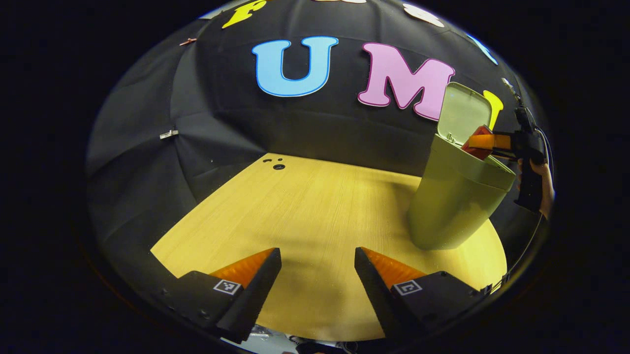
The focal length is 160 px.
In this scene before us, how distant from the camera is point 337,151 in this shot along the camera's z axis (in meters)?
0.67

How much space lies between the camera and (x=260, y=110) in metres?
0.58

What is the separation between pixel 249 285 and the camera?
0.08 meters

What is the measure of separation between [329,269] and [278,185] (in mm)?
387

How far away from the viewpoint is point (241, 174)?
63.6cm

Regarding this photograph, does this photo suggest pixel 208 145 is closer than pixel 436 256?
No

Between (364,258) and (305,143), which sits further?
(305,143)

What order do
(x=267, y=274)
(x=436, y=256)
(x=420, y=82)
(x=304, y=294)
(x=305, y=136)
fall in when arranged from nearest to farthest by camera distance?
(x=267, y=274) < (x=304, y=294) < (x=436, y=256) < (x=420, y=82) < (x=305, y=136)

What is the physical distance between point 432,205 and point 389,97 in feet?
1.41

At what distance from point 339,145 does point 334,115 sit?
0.15m

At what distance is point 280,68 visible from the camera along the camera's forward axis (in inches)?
17.16

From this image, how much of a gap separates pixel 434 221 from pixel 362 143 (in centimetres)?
44.5

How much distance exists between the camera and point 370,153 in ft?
2.08

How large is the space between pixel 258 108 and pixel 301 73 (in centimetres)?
25.6

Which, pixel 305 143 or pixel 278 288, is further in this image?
pixel 305 143

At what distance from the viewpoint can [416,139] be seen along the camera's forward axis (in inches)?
20.55

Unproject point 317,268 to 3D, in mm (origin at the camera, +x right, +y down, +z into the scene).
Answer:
(3, 210, 288)

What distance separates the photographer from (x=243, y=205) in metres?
0.45

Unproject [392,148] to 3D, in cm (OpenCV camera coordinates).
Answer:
(31.3, -15.4, 58.7)

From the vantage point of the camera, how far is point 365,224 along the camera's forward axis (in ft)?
1.35

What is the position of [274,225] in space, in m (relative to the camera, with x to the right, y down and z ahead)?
(-0.111, 0.134, 0.392)

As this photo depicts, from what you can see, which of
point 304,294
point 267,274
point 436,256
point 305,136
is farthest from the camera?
point 305,136

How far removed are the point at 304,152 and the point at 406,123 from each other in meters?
0.46
